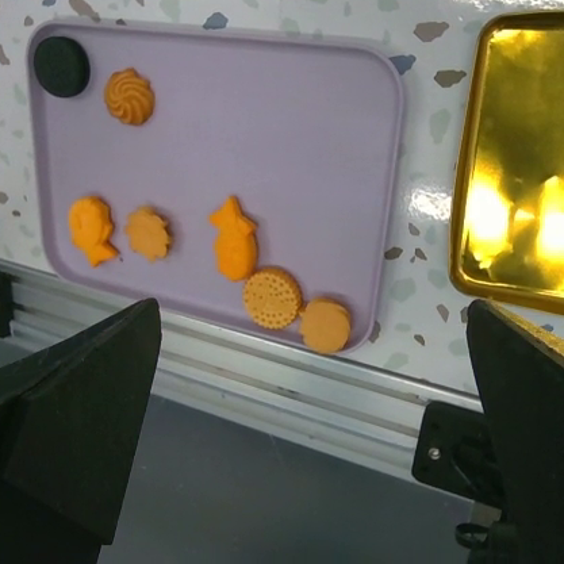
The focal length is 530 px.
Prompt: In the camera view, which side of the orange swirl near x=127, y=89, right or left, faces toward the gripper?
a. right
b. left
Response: a.

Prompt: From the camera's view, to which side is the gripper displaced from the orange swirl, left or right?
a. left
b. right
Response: b.

